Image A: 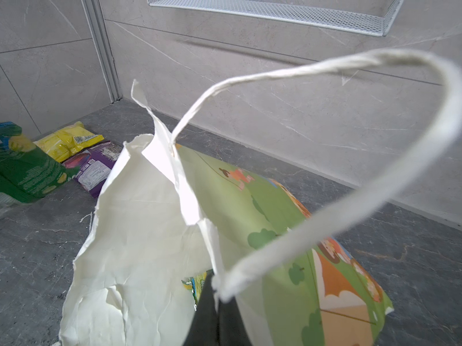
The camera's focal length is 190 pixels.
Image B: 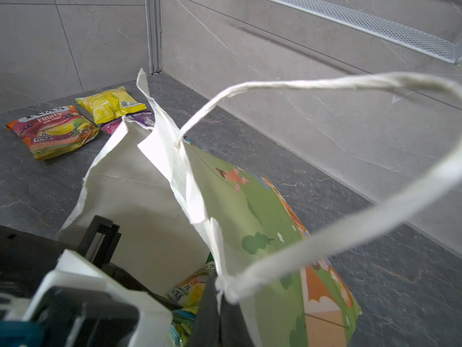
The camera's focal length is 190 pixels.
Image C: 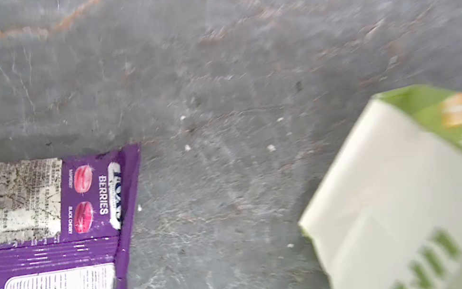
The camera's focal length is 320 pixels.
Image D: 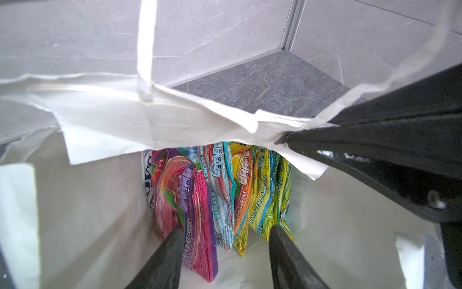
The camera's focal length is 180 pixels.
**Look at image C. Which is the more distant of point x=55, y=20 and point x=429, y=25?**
point x=429, y=25

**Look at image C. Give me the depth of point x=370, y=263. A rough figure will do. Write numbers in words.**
nineteen centimetres

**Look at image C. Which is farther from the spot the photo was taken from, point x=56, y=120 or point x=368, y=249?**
point x=56, y=120

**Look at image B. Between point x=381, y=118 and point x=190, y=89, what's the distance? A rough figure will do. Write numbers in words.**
fifty-six centimetres

